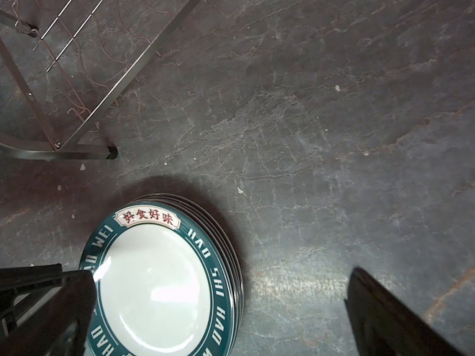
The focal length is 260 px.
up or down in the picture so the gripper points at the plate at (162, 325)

Down, in the camera frame.

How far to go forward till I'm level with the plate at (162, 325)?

I'd say 10.7 centimetres.

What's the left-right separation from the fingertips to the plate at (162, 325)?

6.2 centimetres left to line up with the plate at (162, 325).

